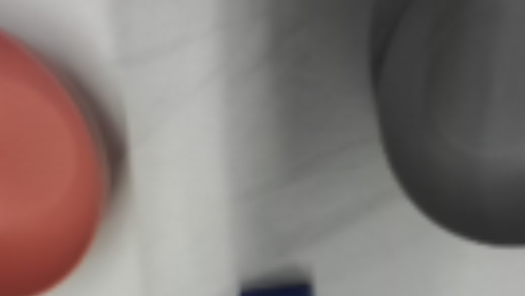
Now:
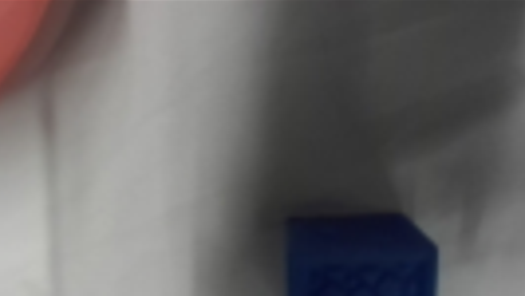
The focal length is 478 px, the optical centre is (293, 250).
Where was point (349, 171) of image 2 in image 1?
[272, 263]
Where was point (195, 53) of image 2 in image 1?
[174, 208]
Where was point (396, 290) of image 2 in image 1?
out of view
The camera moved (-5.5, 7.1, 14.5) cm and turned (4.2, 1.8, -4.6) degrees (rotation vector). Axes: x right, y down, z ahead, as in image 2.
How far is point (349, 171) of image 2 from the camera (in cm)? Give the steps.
Match in image 1: (272, 263)
Lens distortion: small
With the camera's turn undone = (272, 263) rotated by (-4.2, -1.8, 4.6) degrees = (254, 296)
Parallax in y = 296 - 171 = 125 px
Pixels from centre = 296 - 250 = 46 px
Depth = (focal length * move down - pixels from centre * move ahead) / parallax = (478 * 7.1 - 46 * 14.5) / 125 = (3393.8 - 667) / 125 = 2726.8 / 125 = 21.8 cm
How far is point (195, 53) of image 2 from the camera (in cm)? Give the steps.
Match in image 1: (174, 208)
Lens distortion: small
With the camera's turn undone = (174, 208) rotated by (-4.2, -1.8, 4.6) degrees = (161, 233)
Parallax in y = 233 - 53 = 180 px
Pixels from centre = 233 - 250 = -17 px
Depth = (focal length * move down - pixels from centre * move ahead) / parallax = (478 * 7.1 - (-17) * 14.5) / 180 = (3393.8 - (-246.5)) / 180 = 3640.3 / 180 = 20.2 cm
